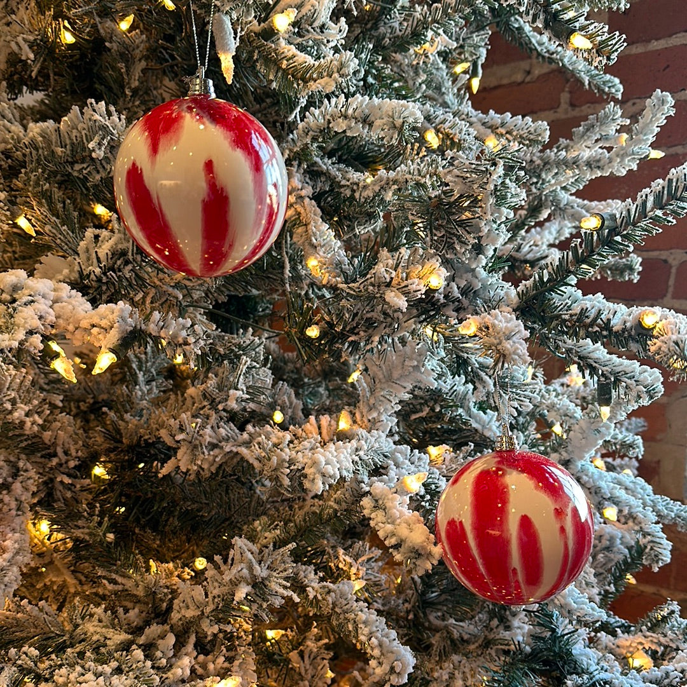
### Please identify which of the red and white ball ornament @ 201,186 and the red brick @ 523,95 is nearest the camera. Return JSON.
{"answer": "red and white ball ornament"}

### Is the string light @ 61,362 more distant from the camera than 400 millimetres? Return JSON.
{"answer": true}

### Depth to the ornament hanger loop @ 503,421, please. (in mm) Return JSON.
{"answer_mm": 603}

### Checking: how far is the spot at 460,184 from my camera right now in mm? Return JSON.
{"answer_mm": 583}

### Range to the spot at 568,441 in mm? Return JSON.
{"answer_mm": 778}

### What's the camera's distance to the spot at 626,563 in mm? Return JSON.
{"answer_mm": 772}

